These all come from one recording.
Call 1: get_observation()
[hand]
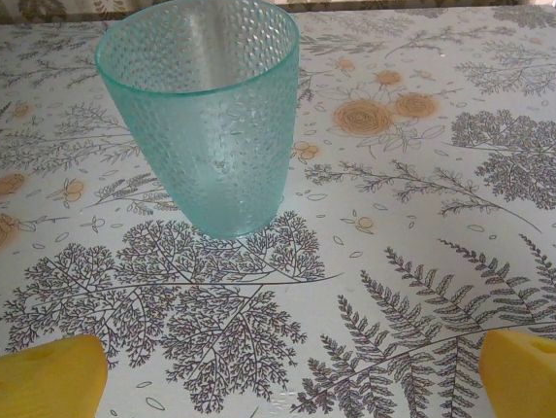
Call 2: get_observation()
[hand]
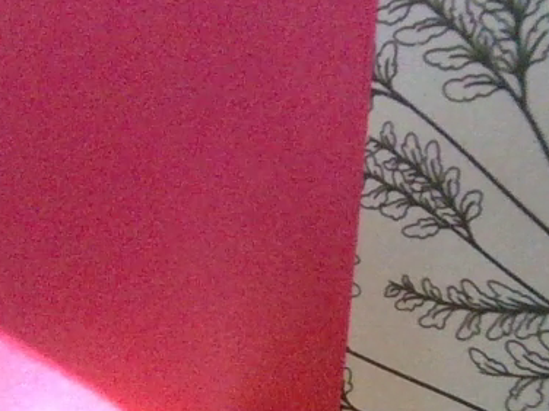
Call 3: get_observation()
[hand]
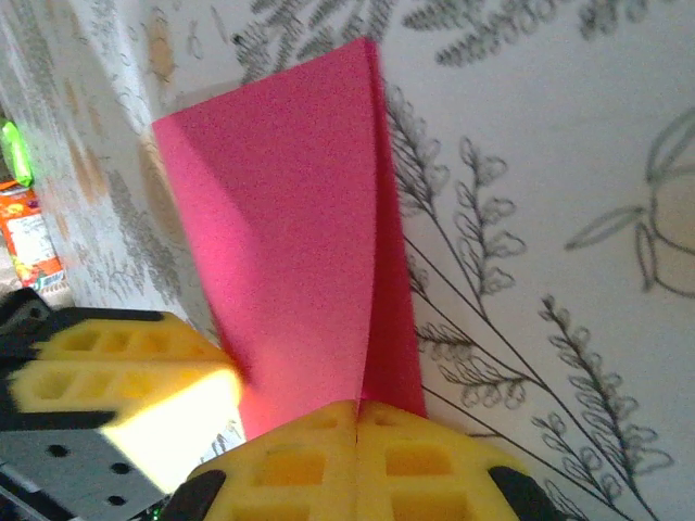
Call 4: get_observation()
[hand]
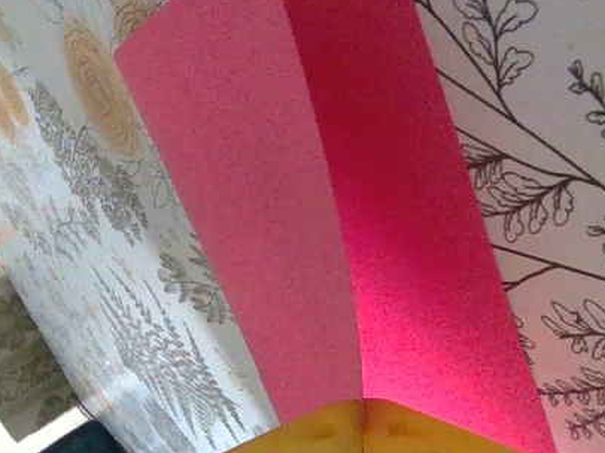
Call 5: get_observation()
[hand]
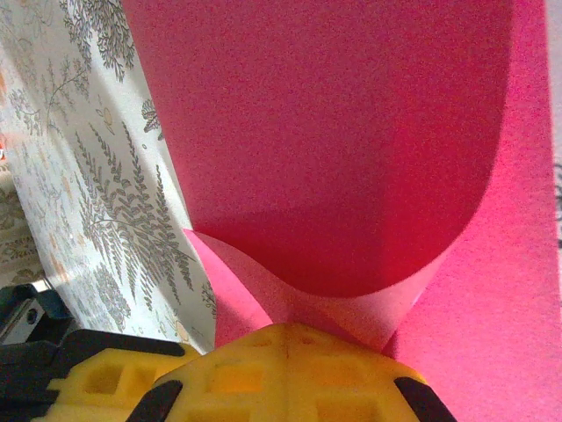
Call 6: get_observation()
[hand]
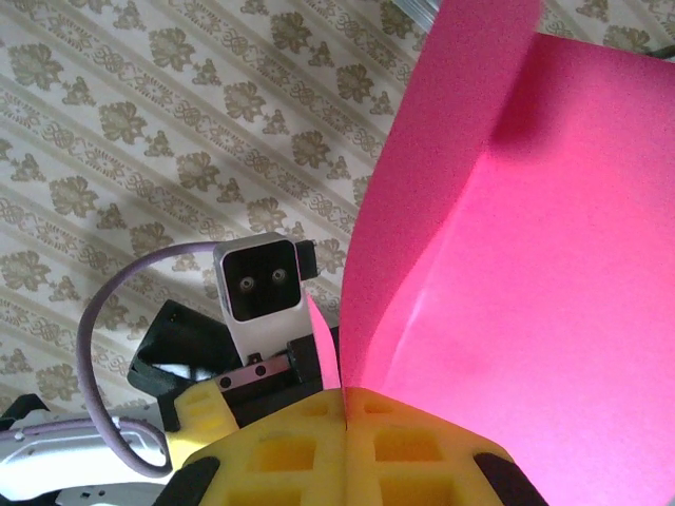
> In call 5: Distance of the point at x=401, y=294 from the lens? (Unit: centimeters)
About 6.6 centimetres from the camera.
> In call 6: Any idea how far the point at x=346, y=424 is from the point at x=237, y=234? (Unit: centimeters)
The distance is about 67.9 centimetres.
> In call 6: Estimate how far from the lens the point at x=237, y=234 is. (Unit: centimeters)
Roughly 72.4 centimetres.
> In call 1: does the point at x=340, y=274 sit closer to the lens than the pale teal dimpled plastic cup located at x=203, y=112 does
No.
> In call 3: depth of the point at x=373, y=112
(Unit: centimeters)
The camera is 6.9 centimetres from the point at x=373, y=112.
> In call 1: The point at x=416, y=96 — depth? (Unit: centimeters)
28.0 centimetres, roughly.
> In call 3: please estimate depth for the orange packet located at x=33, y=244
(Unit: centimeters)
Its depth is about 53.5 centimetres.
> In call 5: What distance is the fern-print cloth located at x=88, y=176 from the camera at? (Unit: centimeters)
I'd estimate 19.5 centimetres.
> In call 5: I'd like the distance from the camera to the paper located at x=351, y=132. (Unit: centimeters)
It's about 6.3 centimetres away.
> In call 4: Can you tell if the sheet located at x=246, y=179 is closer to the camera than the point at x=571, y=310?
No.
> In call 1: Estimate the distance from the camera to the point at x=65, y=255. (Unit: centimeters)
20.3 centimetres or so.
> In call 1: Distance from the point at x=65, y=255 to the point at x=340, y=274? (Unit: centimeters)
I'd say 14.5 centimetres.
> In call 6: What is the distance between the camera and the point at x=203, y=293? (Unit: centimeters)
Estimated at 72.0 centimetres.
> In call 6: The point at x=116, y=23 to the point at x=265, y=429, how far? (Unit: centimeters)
My estimate is 76.3 centimetres.
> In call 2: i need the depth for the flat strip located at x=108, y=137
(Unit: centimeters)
It's about 8.5 centimetres away.
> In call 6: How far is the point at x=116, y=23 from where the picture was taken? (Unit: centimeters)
Approximately 63.6 centimetres.
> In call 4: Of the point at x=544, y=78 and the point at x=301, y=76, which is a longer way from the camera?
I think the point at x=301, y=76.
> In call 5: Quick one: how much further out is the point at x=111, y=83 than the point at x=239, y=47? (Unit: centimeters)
My estimate is 5.6 centimetres.
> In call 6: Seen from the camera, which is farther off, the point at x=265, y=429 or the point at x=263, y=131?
That's the point at x=263, y=131.
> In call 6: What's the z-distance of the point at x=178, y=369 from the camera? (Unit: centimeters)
27.9 centimetres, roughly.
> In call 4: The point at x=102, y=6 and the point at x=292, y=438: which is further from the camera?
Farther: the point at x=102, y=6
